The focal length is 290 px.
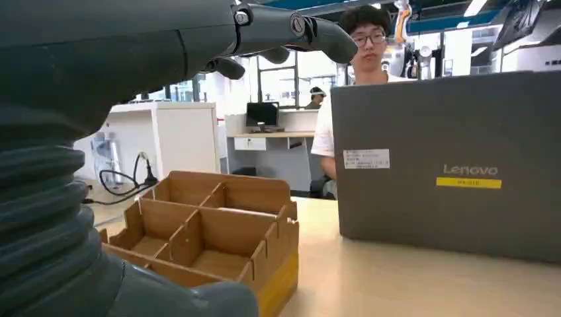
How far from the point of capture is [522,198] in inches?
13.81

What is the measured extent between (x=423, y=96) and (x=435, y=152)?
75 mm

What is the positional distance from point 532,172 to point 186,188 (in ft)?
1.442

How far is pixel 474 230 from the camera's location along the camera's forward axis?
38.3 cm

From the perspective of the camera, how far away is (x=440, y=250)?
0.409 metres

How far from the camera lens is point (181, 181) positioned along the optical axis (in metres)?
0.398

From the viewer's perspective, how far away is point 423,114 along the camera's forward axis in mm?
362

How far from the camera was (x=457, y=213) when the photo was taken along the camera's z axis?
1.262ft

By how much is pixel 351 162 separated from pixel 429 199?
118 millimetres

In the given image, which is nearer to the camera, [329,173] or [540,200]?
[540,200]

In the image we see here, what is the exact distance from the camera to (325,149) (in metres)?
1.102

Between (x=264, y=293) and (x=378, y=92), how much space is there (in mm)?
279

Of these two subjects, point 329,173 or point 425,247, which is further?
point 329,173

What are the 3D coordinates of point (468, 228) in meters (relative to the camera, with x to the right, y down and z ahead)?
(0.247, 0.089, 0.385)

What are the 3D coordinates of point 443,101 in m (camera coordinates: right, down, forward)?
(0.192, -0.077, 0.348)

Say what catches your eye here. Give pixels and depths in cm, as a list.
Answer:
- cardboard box (212, 224): 32.3 cm

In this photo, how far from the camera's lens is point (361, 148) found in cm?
40.7
